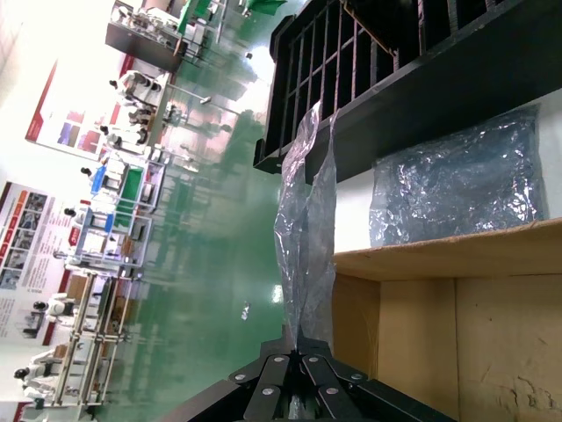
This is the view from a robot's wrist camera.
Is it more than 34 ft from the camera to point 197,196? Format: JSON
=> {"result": false}
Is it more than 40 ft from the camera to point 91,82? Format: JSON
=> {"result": false}
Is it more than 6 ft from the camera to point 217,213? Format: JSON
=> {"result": true}
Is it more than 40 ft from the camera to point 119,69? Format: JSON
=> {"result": false}
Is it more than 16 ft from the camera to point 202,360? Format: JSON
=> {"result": false}
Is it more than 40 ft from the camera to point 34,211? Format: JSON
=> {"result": false}
